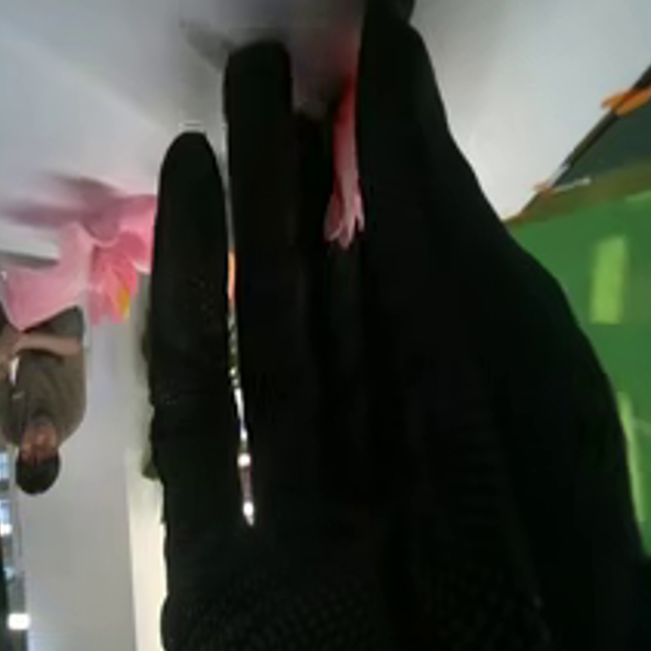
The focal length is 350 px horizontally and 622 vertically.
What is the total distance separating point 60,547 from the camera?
260.3 centimetres

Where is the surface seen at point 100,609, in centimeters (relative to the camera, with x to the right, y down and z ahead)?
(-168.5, 119.5, 261.6)

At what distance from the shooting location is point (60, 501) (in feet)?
8.472

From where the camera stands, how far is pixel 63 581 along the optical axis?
2.619m

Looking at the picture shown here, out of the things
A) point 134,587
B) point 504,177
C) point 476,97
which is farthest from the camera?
point 134,587

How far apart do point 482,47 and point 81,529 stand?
3.225 metres

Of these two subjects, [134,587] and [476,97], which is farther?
[134,587]

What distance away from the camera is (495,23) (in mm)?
108

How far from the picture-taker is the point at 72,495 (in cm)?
258.0

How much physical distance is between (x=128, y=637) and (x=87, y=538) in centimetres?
51.3

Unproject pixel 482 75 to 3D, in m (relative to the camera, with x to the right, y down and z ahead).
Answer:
(0.060, -0.053, 0.131)

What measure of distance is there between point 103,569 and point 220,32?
318.0 cm

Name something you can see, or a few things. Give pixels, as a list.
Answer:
- flower [118,232]

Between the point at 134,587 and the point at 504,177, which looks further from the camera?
the point at 134,587

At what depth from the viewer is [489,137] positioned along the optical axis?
0.179m

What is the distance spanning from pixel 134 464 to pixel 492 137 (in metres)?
3.016

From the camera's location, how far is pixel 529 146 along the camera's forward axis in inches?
7.78

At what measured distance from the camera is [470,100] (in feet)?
0.474
